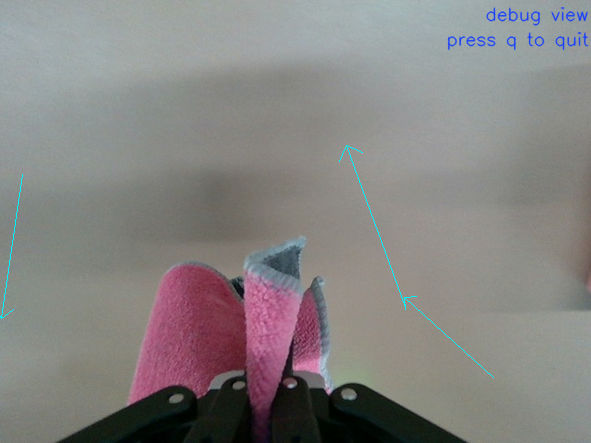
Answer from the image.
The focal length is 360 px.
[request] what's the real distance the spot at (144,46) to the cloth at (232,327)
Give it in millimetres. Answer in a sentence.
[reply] It comes to 356 mm.
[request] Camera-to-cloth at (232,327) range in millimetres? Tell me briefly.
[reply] Approximately 168 mm.
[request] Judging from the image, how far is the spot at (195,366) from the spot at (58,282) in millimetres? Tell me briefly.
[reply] Roughly 520 mm.
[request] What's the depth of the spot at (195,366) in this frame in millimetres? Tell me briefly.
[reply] Looks like 153 mm.
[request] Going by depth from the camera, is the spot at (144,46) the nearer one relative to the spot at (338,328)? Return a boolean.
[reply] True
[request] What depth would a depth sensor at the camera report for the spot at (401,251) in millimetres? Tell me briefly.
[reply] Depth: 483 mm.
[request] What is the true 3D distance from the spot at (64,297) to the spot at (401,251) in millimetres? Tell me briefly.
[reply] approx 527 mm
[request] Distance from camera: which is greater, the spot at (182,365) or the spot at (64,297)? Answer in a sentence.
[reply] The spot at (64,297), it's more distant.
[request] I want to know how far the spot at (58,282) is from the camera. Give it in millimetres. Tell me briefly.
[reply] Close to 554 mm.
